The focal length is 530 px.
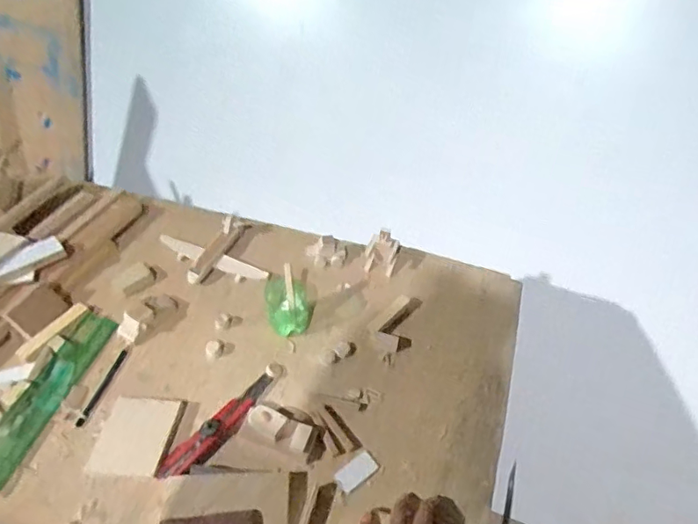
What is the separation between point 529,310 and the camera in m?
1.108

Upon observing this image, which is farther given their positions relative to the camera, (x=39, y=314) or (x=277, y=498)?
(x=39, y=314)

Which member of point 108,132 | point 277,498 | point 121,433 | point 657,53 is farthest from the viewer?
point 108,132

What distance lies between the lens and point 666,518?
1.153 m

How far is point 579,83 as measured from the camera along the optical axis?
1.161 metres

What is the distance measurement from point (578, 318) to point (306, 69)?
82.4cm

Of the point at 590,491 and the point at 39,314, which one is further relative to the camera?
the point at 590,491

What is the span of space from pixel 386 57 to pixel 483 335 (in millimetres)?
756

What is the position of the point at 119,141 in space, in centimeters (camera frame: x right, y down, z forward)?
(-55.1, -29.0, 126.8)

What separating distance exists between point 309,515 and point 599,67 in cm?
105.4

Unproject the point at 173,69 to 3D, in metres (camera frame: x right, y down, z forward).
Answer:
(-0.409, -0.448, 1.234)

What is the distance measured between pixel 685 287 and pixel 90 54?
142.8 centimetres

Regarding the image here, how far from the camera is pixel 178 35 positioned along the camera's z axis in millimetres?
1207

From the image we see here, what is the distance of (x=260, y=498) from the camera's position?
1.932ft

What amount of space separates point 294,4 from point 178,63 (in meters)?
0.304

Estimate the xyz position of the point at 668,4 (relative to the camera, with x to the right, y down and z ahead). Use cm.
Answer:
(63.6, -51.1, 105.2)

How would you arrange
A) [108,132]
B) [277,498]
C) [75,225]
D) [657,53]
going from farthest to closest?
[108,132]
[657,53]
[75,225]
[277,498]

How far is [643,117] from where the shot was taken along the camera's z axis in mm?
1127

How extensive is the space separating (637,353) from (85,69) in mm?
1381

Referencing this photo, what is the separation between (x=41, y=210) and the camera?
883 mm

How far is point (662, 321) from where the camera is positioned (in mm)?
1182

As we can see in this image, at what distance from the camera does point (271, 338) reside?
74.8 cm
